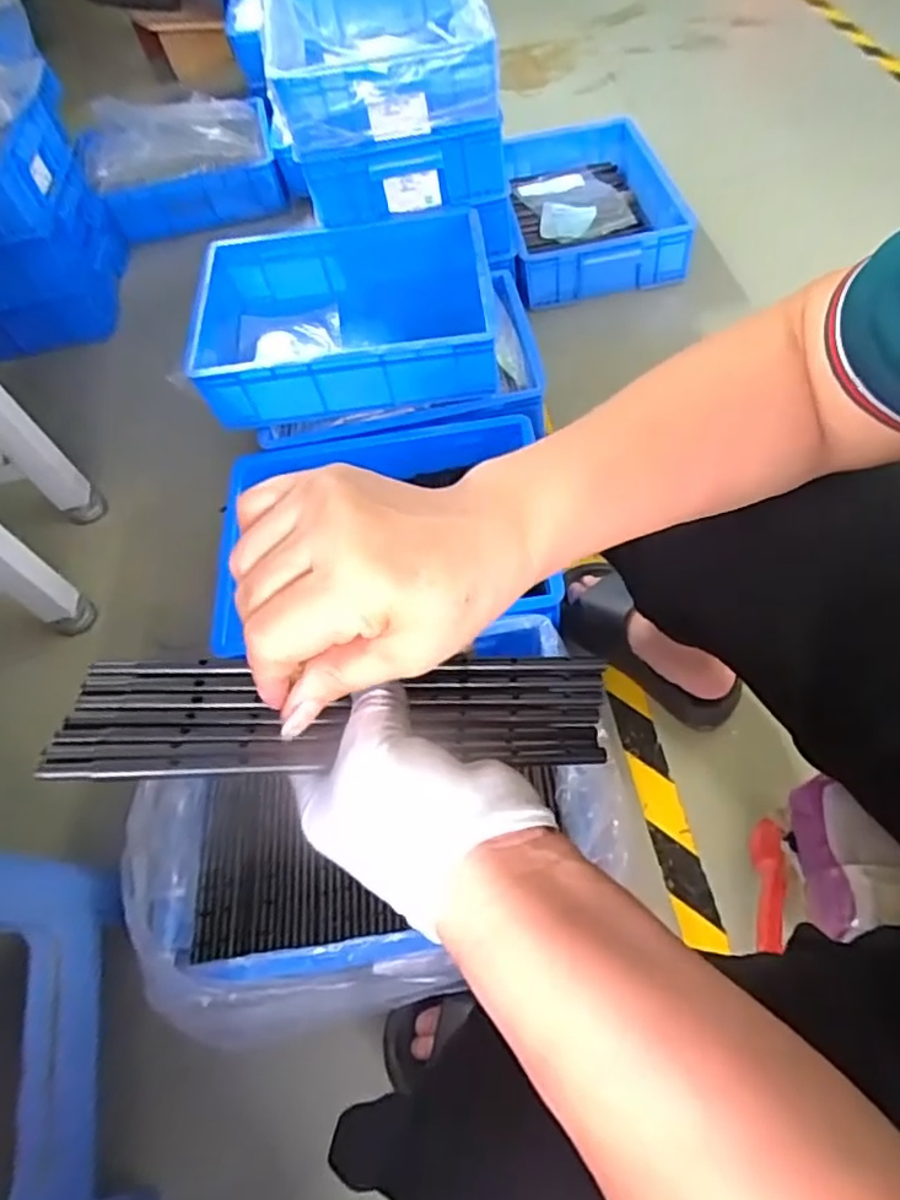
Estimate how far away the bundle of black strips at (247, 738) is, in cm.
30.7
